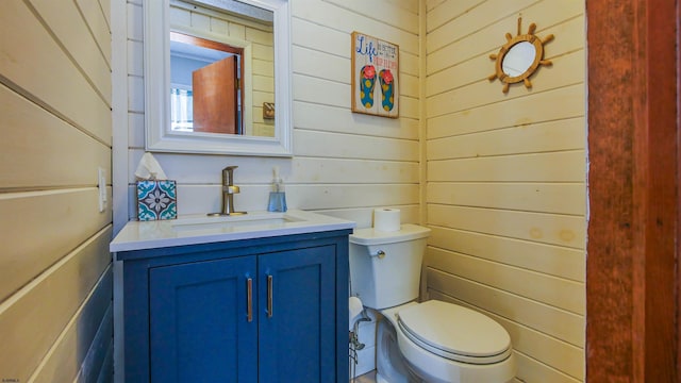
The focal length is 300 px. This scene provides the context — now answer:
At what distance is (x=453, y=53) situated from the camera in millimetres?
1729

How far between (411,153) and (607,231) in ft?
5.05

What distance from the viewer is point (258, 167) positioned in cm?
141

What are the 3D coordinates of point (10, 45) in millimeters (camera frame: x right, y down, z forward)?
(-442, -196, 406)

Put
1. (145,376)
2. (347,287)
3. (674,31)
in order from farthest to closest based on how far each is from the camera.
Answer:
(347,287) → (145,376) → (674,31)

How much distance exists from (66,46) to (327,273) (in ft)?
2.92

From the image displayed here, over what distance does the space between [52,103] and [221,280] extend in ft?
1.82

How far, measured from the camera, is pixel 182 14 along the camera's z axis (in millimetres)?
1246

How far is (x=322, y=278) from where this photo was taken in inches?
40.6

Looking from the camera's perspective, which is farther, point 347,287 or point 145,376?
point 347,287

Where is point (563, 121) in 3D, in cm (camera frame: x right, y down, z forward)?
(93, -29, 126)

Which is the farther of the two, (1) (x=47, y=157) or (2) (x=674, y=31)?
(1) (x=47, y=157)

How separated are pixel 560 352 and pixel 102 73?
2.03m

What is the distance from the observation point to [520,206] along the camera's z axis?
4.69 feet

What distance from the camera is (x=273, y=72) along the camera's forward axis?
1437 millimetres

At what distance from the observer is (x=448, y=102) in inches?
69.7

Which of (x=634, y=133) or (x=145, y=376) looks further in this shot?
(x=145, y=376)

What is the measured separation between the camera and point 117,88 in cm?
114

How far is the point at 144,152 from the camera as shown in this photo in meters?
1.18

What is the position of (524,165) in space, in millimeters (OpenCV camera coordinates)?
(853, -121, 1412)

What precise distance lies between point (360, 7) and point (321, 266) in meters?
1.43

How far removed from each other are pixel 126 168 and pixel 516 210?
1688mm

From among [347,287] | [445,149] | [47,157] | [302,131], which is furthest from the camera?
[445,149]
